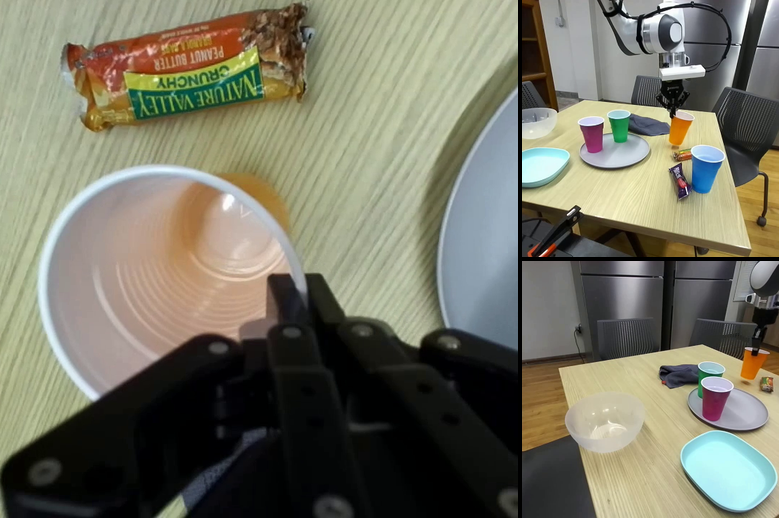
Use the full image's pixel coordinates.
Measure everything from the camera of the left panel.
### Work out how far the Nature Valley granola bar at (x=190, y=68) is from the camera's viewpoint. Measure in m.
0.261 m.

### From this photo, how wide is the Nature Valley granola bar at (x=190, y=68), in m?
0.041 m.

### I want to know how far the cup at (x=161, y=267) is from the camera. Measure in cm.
24.5 cm.

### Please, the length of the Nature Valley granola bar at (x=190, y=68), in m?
0.118 m.

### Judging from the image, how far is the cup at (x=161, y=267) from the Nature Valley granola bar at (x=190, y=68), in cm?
10.0 cm.

